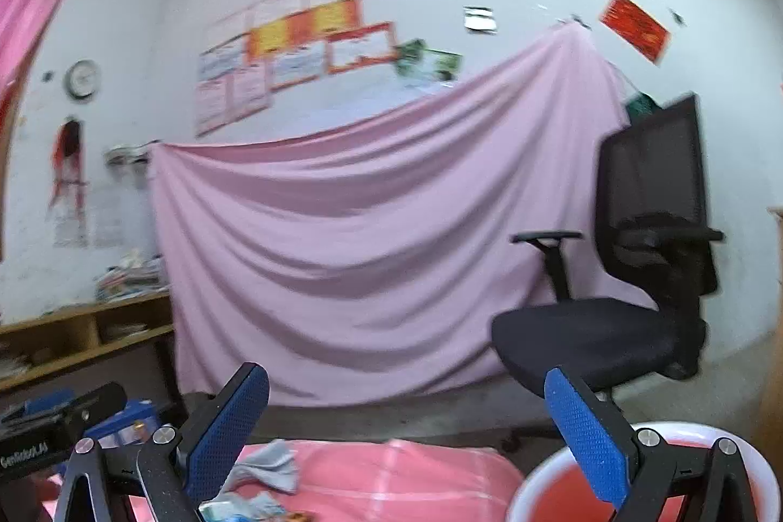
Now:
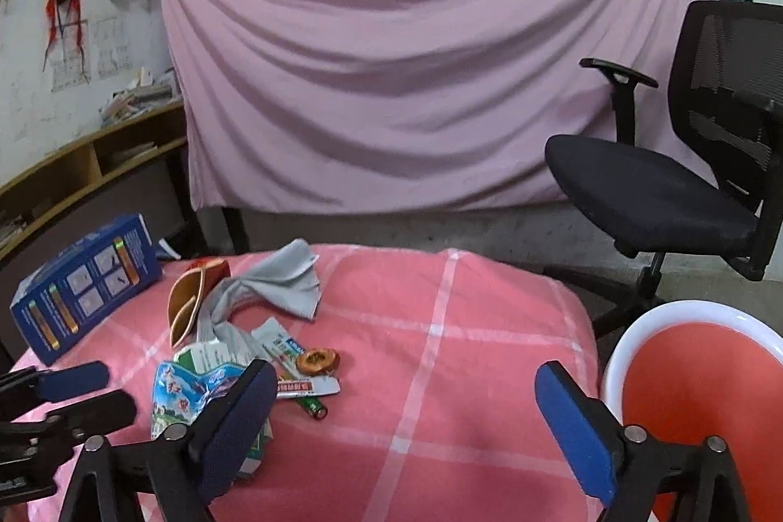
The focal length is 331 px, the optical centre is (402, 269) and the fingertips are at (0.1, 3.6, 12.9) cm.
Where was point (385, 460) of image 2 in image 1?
out of view
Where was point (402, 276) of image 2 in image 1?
[356, 463]
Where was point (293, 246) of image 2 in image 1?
[276, 443]
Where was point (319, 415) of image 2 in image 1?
out of view
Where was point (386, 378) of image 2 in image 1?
out of view
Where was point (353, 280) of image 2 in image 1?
[321, 467]
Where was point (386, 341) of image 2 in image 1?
[344, 505]
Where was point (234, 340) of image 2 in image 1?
[238, 503]
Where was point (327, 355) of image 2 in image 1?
[304, 514]
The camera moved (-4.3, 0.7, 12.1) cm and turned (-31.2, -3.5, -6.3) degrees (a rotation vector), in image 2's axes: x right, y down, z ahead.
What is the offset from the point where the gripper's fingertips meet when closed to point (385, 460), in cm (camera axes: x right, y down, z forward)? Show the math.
Same point in image 1: out of view, so can't triangulate
Depth by eye ~ 14.3 cm
Right of the camera ~ -0.8 cm
Down from the camera ~ 9.4 cm
From the fingertips = (right, down, depth) - fingertips = (-0.8, 9.4, 14.3) - (0.1, 3.6, 12.9) = (-0.9, 5.8, 1.4) cm
Between the fingers? no
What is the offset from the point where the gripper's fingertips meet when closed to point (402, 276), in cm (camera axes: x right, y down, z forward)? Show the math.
Same point in image 1: (356, 463)
Lens distortion: too large to triangulate
Depth by eye ~ 28.8 cm
Right of the camera = (x - centre x) * depth / focal length = (402 - 402) * 28.8 / 331 = 0.0 cm
Down from the camera = (y - centre y) * depth / focal length = (276 - 269) * 28.8 / 331 = 0.6 cm
From the fingertips = (right, down, depth) - fingertips = (0.0, 0.6, 28.8) - (0.1, 3.6, 12.9) = (-0.1, -3.0, 15.9) cm
Between the fingers? no
